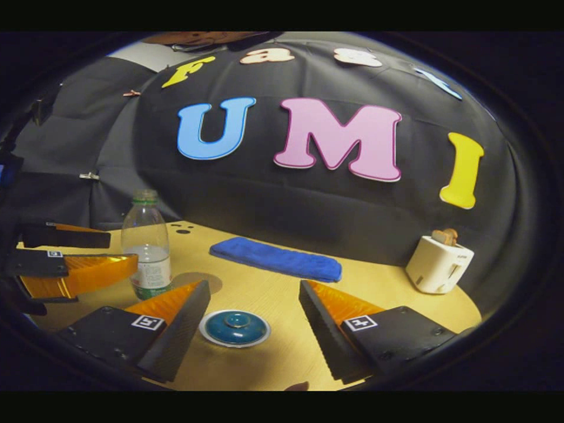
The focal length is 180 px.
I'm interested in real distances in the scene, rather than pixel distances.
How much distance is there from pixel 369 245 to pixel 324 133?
41.9cm

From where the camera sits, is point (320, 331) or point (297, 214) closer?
point (320, 331)

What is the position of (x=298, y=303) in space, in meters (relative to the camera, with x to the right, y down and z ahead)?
(0.038, 0.191, 0.288)

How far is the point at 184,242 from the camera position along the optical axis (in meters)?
0.481

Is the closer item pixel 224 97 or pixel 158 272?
pixel 158 272

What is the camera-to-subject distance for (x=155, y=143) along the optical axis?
58.0cm

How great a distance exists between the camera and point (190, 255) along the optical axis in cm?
40.5

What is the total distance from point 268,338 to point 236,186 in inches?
20.45

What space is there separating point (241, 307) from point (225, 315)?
0.227 ft

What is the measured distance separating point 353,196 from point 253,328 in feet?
1.511

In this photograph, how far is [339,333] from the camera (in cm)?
6.5

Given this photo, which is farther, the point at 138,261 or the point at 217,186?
the point at 217,186

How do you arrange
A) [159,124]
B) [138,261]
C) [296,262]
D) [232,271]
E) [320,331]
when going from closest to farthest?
[320,331] < [138,261] < [232,271] < [296,262] < [159,124]

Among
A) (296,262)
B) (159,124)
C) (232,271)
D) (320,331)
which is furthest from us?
(159,124)

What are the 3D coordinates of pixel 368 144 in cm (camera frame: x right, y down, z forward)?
(26.6, -23.1, 44.1)

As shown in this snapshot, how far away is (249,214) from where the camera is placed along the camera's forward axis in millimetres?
600

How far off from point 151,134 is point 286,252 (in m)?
0.840

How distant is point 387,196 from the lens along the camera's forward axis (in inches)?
18.29

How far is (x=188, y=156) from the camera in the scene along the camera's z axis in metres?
0.591

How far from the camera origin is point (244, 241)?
0.558 meters

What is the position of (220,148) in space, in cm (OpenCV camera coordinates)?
(-20.7, -25.7, 56.0)

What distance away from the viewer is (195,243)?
0.499 meters
